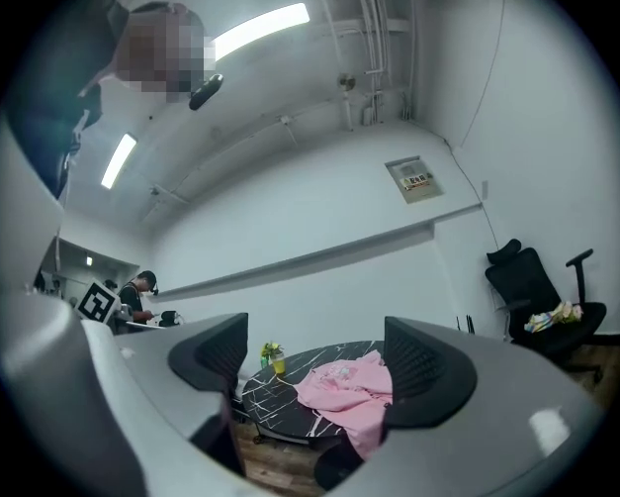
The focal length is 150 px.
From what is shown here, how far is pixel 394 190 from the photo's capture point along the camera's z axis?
127.2 cm

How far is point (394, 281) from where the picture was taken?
1199 mm

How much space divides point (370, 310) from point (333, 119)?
2321 millimetres

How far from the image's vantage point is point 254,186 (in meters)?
1.882

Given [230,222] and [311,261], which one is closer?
[311,261]

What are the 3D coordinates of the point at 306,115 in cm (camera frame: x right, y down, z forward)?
(-5.9, -169.6, 151.4)

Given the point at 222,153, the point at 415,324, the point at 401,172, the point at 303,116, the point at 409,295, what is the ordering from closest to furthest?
1. the point at 415,324
2. the point at 409,295
3. the point at 401,172
4. the point at 303,116
5. the point at 222,153

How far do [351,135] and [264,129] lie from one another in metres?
1.136

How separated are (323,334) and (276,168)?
6.712 feet

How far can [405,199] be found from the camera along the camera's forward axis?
48.39 inches

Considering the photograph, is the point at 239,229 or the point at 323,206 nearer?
the point at 323,206

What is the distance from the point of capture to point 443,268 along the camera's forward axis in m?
1.078

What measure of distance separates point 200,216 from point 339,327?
2612 millimetres

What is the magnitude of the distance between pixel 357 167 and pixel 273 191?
40.36 inches

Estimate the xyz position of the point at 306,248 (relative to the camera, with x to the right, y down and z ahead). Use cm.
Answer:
(-3.7, 0.5, 137.8)

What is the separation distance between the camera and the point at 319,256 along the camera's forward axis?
1480 millimetres

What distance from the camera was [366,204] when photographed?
1320 millimetres

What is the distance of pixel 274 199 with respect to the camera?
168.9 cm

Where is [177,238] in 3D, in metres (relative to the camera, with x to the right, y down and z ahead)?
(-2.462, -0.180, 2.242)

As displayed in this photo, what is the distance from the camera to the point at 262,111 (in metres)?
1.498

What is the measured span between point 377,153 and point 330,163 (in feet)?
1.836

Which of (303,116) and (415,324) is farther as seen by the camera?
(303,116)

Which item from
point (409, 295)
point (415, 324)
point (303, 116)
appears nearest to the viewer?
point (415, 324)
